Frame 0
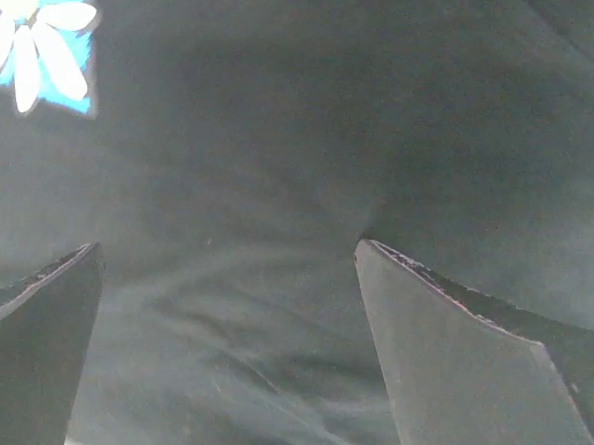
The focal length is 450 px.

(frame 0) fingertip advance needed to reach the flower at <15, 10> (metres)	0.068
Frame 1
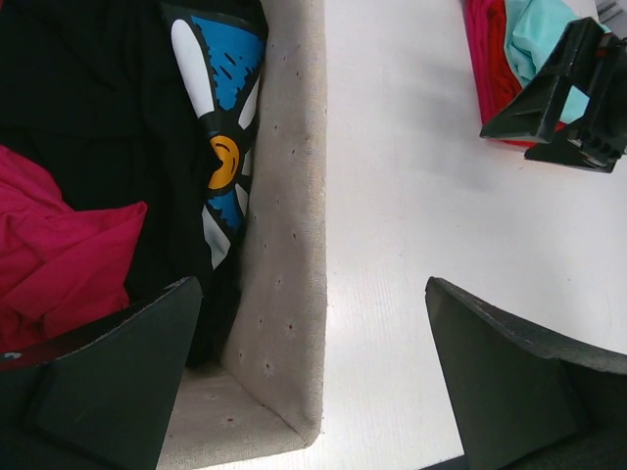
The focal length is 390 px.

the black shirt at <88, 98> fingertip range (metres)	0.213
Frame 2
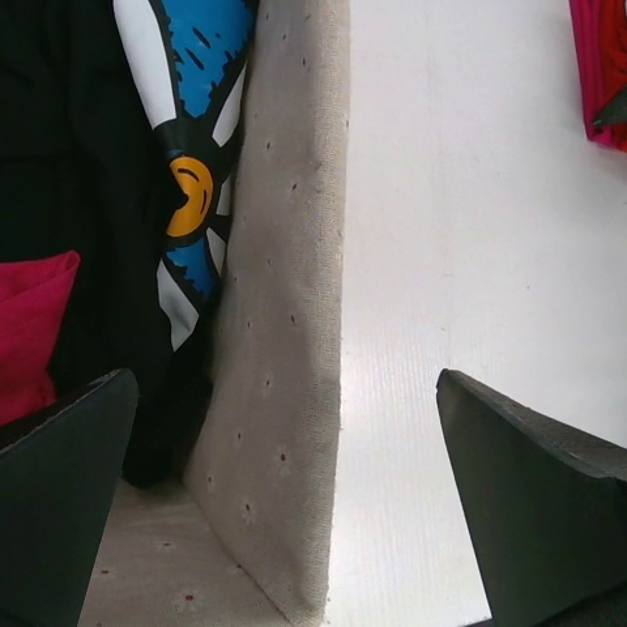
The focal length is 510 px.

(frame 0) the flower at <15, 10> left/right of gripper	left
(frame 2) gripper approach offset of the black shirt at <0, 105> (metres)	0.138
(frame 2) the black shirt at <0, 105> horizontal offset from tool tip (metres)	0.129 to the left
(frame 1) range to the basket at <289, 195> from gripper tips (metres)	0.074
